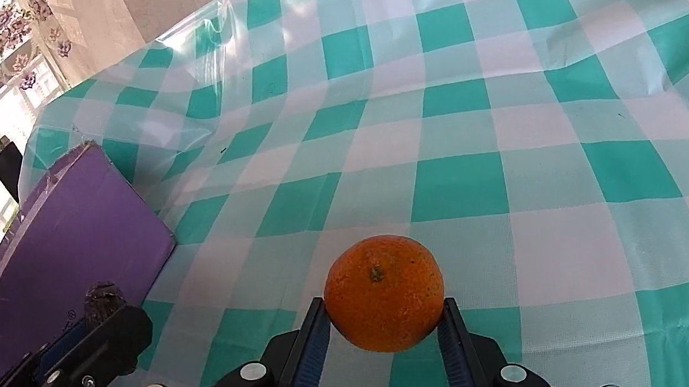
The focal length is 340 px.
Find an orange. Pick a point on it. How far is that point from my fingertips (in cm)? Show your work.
Where the fingertips would meet: pixel (386, 318), depth ≈ 12.9 cm
Orange: pixel (382, 295), depth ≈ 10.3 cm
Forward = object depth − fingertip depth = 10.3 − 12.9 = -2.6 cm
Right of the fingertips ≈ -0.2 cm
Down from the fingertips ≈ -1.5 cm
Distance = √(forward² + right² + down²) = √((-2.6)² + (-0.2)² + (-1.5)²) = 3.0 cm
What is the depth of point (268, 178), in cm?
28.3
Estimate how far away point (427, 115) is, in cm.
27.1
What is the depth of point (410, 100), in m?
0.30
